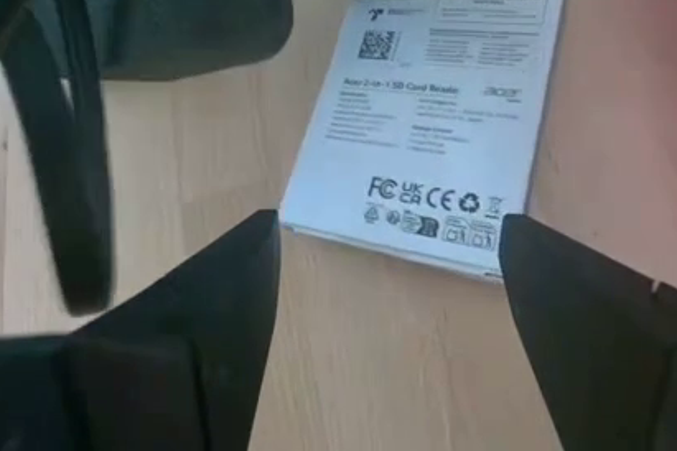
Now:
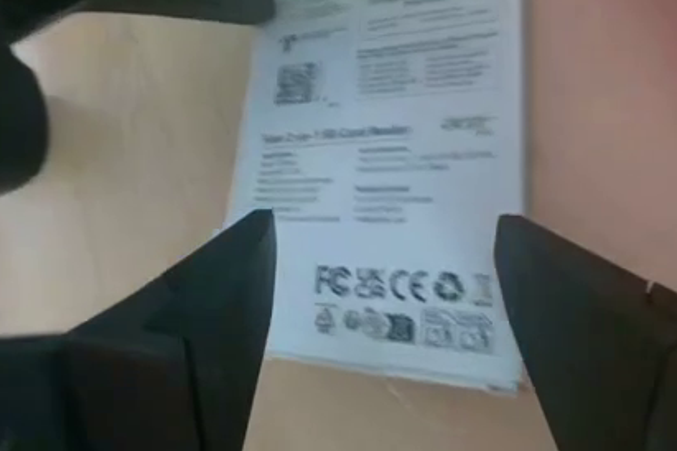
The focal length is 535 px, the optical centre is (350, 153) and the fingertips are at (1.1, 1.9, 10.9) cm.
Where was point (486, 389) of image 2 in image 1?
[482, 274]
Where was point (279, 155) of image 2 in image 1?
[355, 94]
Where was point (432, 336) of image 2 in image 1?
[451, 235]
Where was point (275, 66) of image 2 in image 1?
[363, 29]
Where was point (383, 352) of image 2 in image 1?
[411, 241]
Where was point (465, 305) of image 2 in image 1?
[479, 216]
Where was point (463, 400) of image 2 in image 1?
[464, 280]
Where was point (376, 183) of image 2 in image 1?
[428, 124]
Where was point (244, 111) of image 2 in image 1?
[332, 58]
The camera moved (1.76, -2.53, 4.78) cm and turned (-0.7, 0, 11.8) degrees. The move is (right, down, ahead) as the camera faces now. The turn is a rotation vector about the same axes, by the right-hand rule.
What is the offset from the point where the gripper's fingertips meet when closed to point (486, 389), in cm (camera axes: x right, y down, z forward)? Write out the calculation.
Match in image 1: (482, 274)
Lens distortion: small
Corrected for the turn = (482, 274) rotated by (0.7, 0, -11.8) degrees = (503, 238)
Disparity in y = 238 - 389 = -151 px
Pixels from centre = 238 - 153 = 85 px
Depth = (focal length * move down - pixels from centre * move ahead) / disparity = (535 * (-2.53) - 85 * 4.78) / (-151) = (-1353.55 - 406.3) / (-151) = -1759.85 / (-151) = 11.7 cm
Right of the camera = (x - centre x) * depth / focal length = (486 - 350) * 11.7 / 535 = 3.0 cm
Down from the camera = (y - centre y) * depth / focal length = (389 - 153) * 11.7 / 535 = 5.2 cm
Offset = (right, down, depth) - fingertips = (3.0, 5.2, 11.7) - (1.1, 1.9, 10.9) = (1.9, 3.3, 0.8) cm
Would the fingertips close on that exact spot? no
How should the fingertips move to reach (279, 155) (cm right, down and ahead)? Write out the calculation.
Match in image 1: (355, 94)
Lens distortion: small
Corrected for the turn = (355, 94) rotated by (0.7, 0, -11.8) degrees = (342, 88)
Disparity in y = 88 - 155 = -67 px
Pixels from centre = 88 - 153 = -65 px
Depth = (focal length * move down - pixels from centre * move ahead) / disparity = (535 * (-2.53) - (-65) * 4.78) / (-67) = (-1353.55 - (-310.7)) / (-67) = -1042.85 / (-67) = 15.6 cm
Right of the camera = (x - centre x) * depth / focal length = (279 - 350) * 15.6 / 535 = -2.1 cm
Down from the camera = (y - centre y) * depth / focal length = (155 - 153) * 15.6 / 535 = 0.1 cm
Offset = (right, down, depth) - fingertips = (-2.1, 0.1, 15.6) - (1.1, 1.9, 10.9) = (-3.2, -1.8, 4.7) cm
Would the fingertips close on that exact spot? no
